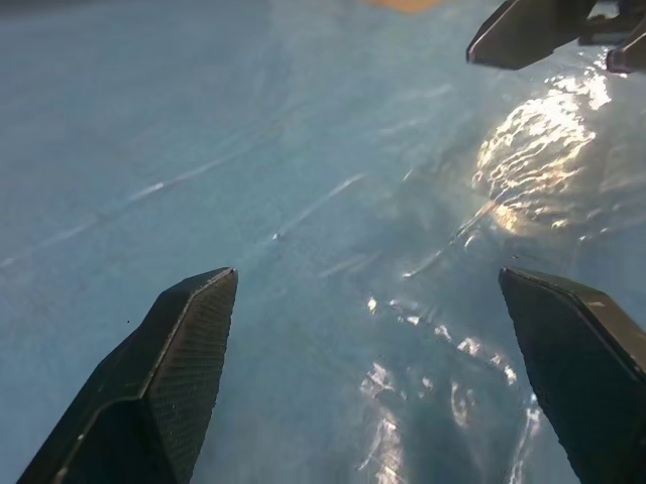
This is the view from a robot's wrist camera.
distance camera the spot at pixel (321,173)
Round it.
21 centimetres
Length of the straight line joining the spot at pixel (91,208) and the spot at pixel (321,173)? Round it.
11 centimetres
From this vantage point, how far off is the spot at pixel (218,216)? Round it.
18 centimetres
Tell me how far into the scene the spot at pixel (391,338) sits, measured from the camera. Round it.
14 centimetres
